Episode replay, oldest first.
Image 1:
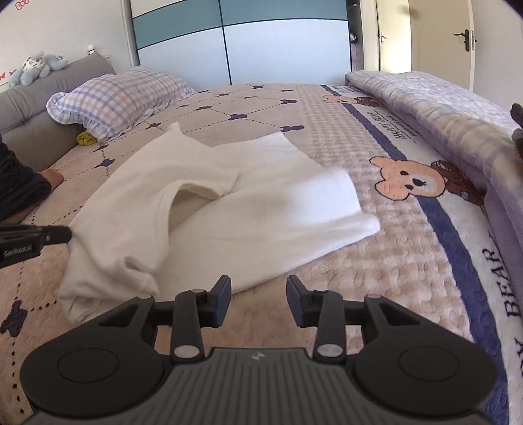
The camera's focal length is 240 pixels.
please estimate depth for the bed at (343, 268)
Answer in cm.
20.9 cm.
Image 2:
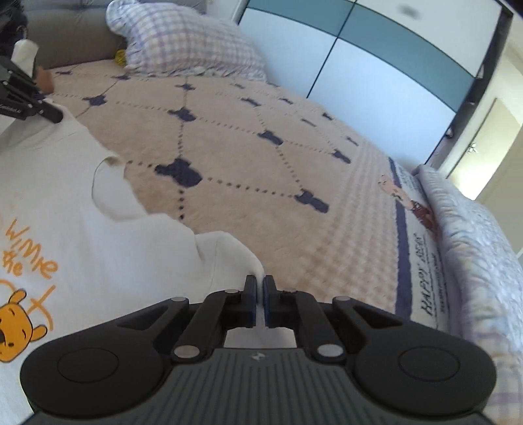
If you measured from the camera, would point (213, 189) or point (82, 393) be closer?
Point (82, 393).
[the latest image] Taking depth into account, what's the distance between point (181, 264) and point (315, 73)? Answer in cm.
157.0 cm.
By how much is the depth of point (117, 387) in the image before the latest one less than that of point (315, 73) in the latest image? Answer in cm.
128.1 cm.
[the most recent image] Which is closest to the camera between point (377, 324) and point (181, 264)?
Point (377, 324).
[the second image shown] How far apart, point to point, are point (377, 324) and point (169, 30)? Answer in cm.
87.0 cm.
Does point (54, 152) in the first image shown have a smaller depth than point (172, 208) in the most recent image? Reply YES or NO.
NO.
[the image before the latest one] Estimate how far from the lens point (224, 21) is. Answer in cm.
125.7 cm.
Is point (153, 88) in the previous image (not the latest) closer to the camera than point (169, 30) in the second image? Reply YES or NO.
NO.
